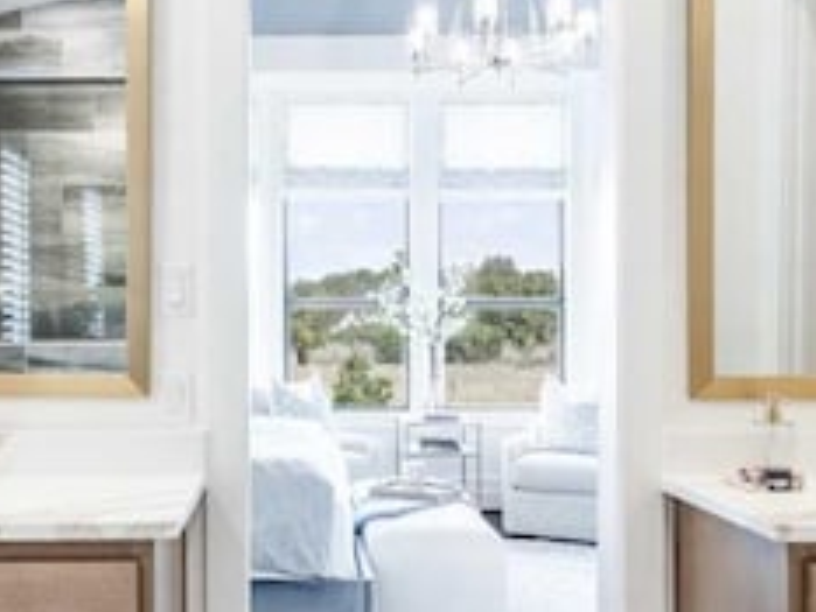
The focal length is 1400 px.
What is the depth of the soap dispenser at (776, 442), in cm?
286.1
